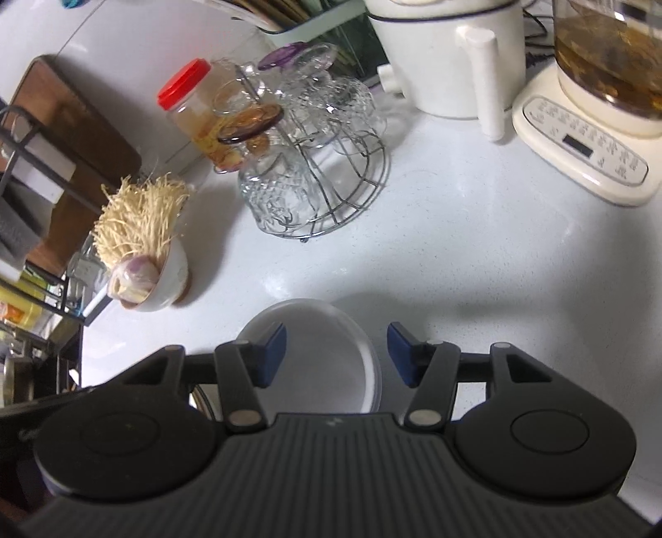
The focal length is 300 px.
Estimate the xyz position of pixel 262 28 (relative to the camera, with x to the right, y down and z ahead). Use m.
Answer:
(-0.092, -0.285, 0.301)

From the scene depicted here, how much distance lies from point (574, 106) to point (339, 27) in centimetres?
29.2

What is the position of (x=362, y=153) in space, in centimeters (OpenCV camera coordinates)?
(3.0, -11.0, 32.1)

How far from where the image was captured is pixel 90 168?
0.35 metres

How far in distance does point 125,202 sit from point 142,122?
0.618 ft

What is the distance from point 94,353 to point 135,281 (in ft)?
1.05

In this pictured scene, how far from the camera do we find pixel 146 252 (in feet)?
1.02

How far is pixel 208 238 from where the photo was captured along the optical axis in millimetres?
393

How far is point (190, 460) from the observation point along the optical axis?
0.04m

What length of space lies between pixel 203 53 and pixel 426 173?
376 millimetres

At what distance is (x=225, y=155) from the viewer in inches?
16.51

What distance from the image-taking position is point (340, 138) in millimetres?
274

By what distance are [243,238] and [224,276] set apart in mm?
52

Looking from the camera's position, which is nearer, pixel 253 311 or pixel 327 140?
pixel 327 140

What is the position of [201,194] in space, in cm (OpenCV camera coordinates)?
(-21.6, -9.6, 45.5)

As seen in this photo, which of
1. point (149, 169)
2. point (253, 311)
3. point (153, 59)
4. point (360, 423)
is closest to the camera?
point (360, 423)

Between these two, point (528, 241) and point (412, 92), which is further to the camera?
point (412, 92)

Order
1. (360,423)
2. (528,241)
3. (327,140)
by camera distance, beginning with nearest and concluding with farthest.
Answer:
1. (360,423)
2. (528,241)
3. (327,140)

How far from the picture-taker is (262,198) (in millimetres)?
260

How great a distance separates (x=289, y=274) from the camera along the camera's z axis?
0.31m

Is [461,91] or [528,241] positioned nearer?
[528,241]

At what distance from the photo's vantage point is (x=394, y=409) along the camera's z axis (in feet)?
0.66

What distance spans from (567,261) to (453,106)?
20.0 centimetres
